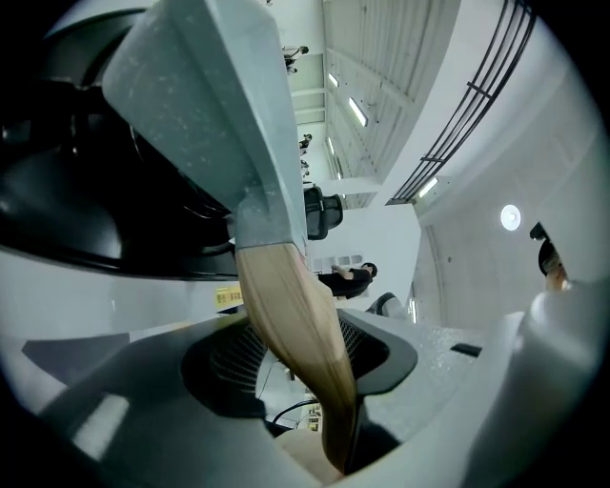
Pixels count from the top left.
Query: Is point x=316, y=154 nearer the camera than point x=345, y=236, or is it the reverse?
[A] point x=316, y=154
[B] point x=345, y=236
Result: B
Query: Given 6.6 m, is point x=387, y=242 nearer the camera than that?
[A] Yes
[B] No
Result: A
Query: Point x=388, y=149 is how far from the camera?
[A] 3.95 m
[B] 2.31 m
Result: B
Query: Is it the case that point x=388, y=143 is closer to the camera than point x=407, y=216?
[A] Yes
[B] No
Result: A
